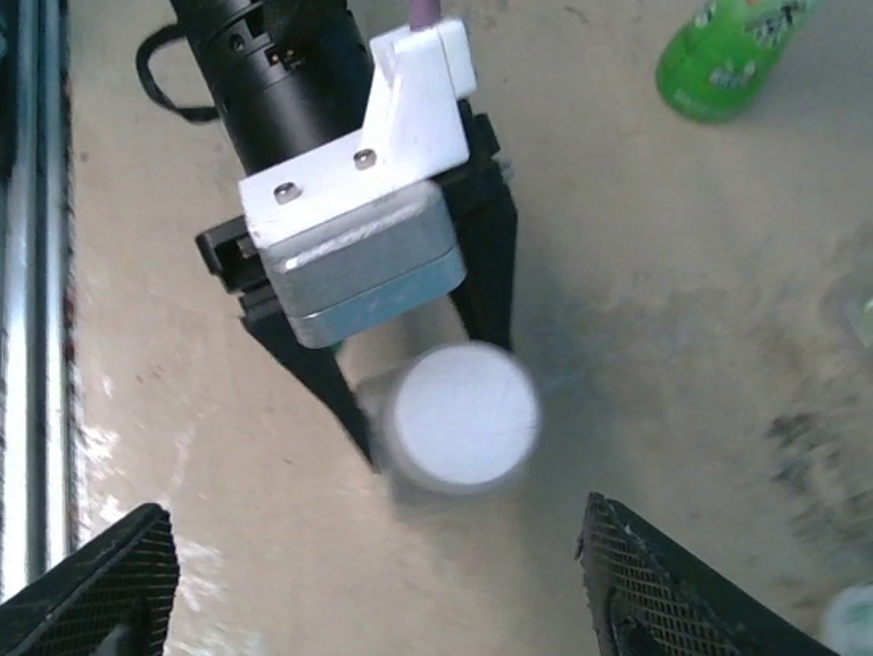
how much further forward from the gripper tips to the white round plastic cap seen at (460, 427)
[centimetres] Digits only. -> 6.2
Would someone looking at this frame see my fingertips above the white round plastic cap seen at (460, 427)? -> no
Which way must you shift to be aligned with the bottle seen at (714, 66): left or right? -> right
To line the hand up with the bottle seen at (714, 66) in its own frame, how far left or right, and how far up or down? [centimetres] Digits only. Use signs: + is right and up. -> [21.8, 3.4]
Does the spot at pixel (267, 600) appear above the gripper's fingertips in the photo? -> no
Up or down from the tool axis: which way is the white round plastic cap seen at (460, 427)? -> down
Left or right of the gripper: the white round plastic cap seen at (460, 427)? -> right
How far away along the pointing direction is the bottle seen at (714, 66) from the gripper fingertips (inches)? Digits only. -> 14.3
